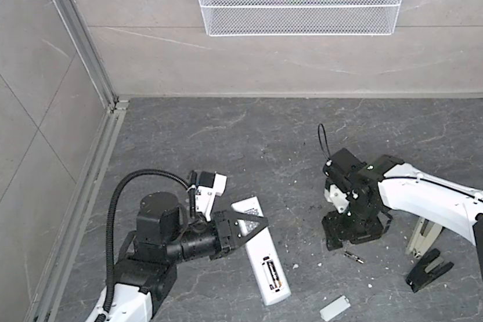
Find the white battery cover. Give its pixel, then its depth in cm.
(332, 309), 84.9 cm
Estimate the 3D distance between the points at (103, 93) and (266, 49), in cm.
49.4
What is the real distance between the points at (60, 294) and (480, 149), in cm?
105.0
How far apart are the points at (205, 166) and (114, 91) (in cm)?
39.7
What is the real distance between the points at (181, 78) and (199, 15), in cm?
35.3
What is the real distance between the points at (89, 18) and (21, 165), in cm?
41.0
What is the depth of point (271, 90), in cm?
124.9
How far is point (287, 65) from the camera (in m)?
1.179
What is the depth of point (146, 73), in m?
1.201
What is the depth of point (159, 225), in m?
0.619
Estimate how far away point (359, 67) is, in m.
1.186
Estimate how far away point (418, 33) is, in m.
1.105
